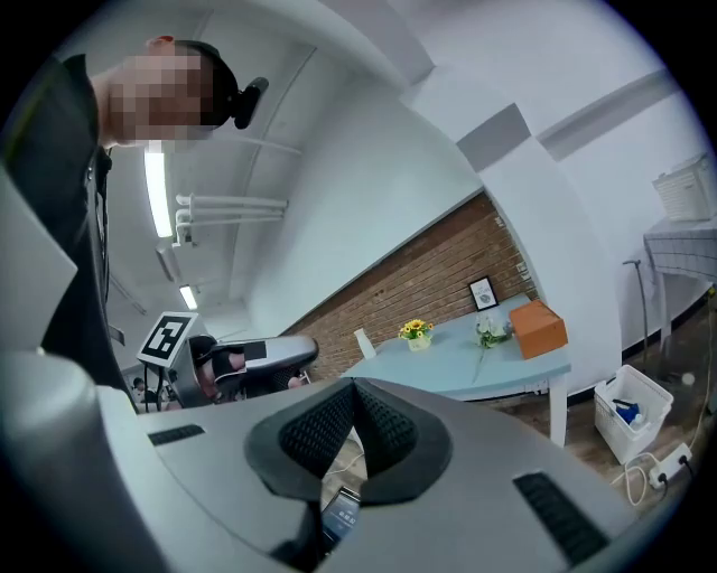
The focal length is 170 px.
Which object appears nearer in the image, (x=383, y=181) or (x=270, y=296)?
(x=383, y=181)

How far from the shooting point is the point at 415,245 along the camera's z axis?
1.25 meters

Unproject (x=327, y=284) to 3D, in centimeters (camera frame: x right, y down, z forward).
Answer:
(-30.5, -11.5, 183.7)

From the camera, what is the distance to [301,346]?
17.9cm

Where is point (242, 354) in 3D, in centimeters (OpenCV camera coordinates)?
(-11.7, 6.1, 15.3)

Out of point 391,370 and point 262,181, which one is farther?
point 262,181

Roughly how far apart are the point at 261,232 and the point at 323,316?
1893 mm

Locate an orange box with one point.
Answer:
(538, 329)

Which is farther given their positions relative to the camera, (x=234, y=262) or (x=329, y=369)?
(x=234, y=262)

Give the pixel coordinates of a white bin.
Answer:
(630, 411)

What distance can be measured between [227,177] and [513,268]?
3038mm

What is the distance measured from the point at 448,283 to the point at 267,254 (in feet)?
9.24

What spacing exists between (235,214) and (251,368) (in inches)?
95.68

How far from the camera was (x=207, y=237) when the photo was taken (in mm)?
2154

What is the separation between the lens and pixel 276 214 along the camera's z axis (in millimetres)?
2075

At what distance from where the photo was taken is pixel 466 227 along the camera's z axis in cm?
97.9

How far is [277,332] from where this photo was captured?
10.702 feet

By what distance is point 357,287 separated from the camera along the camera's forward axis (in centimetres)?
173.0

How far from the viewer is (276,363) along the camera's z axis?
0.16 metres
